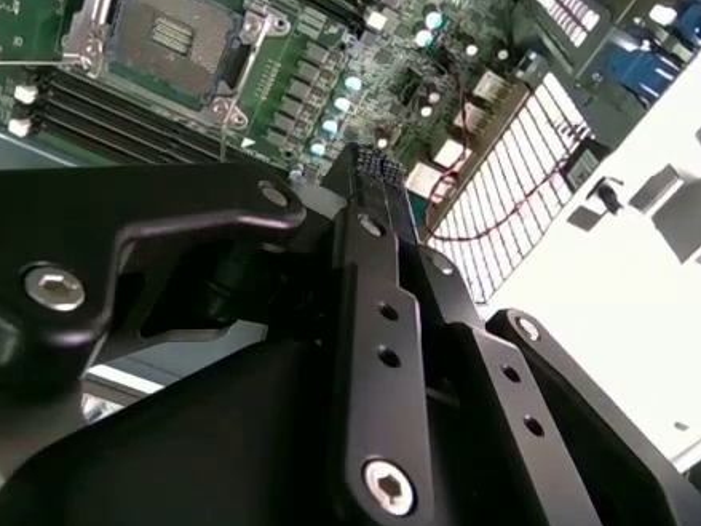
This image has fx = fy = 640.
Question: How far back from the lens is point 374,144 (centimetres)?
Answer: 35.3 cm

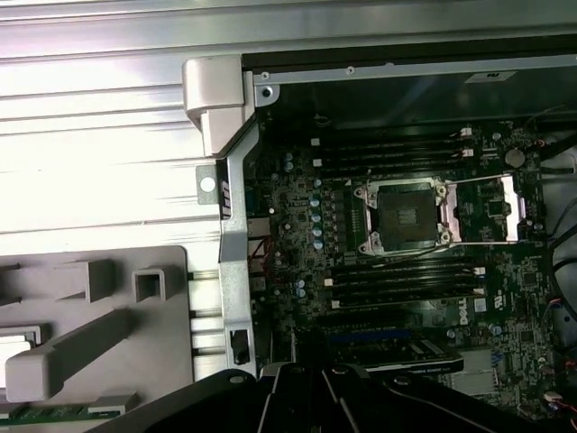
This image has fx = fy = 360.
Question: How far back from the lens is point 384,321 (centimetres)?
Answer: 35.5 cm

